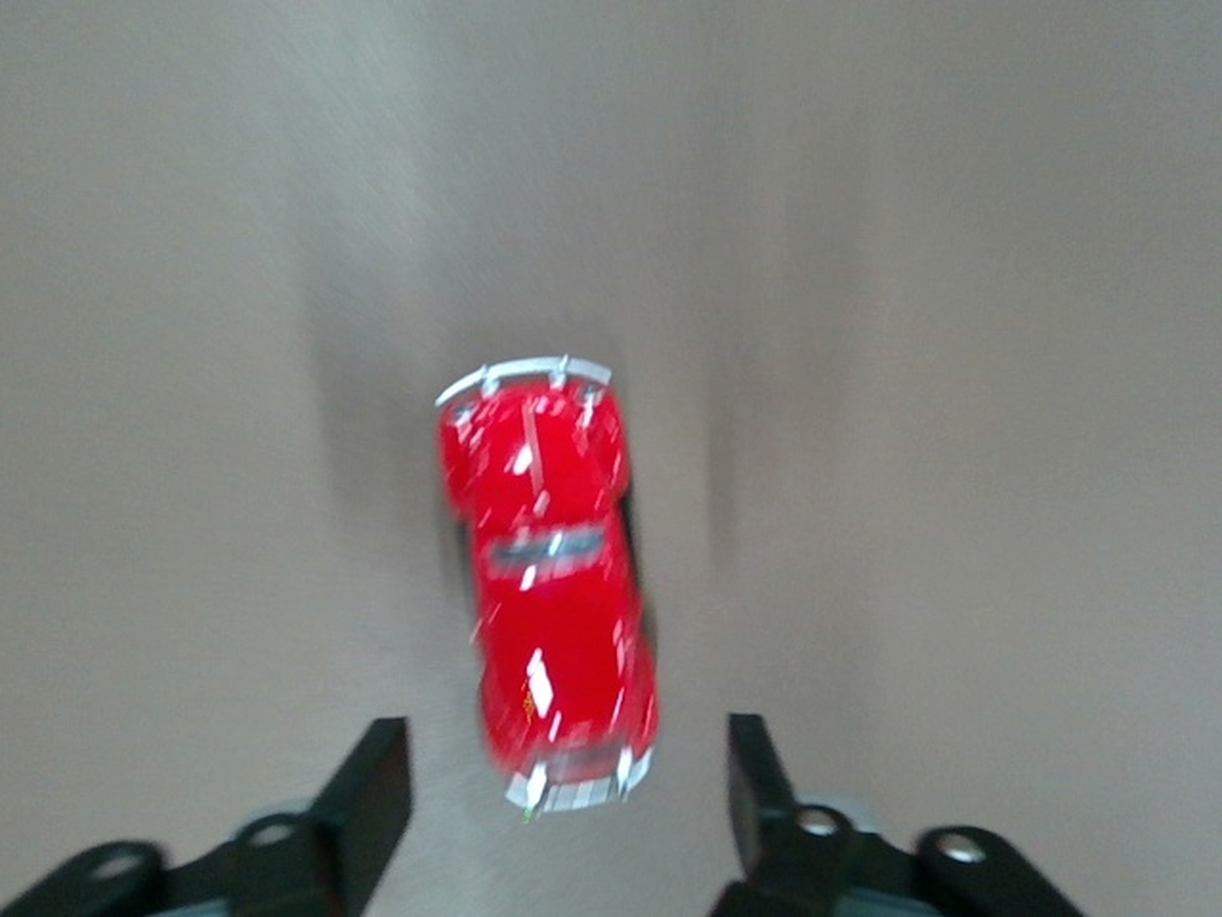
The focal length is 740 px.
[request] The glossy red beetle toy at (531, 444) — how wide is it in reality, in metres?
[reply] That'd be about 0.038 m.
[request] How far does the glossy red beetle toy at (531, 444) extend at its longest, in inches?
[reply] close to 4.5 in
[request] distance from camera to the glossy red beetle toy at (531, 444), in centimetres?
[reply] Depth: 17.1 cm.
